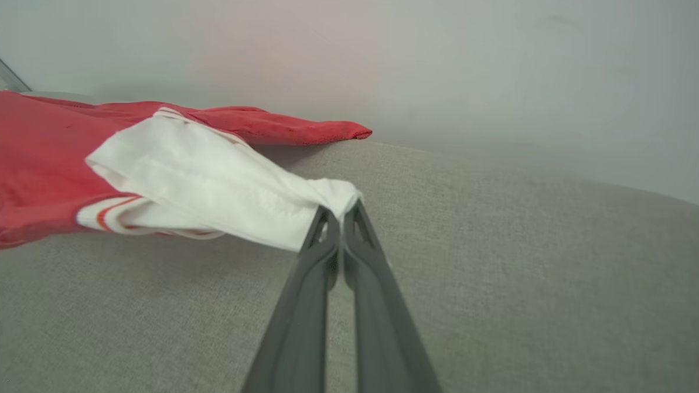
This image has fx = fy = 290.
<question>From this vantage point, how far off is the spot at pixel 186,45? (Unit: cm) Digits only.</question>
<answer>45</answer>
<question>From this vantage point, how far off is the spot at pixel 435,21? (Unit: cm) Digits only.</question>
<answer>34</answer>
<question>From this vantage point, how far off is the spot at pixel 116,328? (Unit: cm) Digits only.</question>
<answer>19</answer>
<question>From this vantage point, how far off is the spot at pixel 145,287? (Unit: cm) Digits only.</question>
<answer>21</answer>
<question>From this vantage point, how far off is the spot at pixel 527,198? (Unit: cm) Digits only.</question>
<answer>26</answer>
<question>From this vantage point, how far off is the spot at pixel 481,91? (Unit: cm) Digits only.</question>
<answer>39</answer>
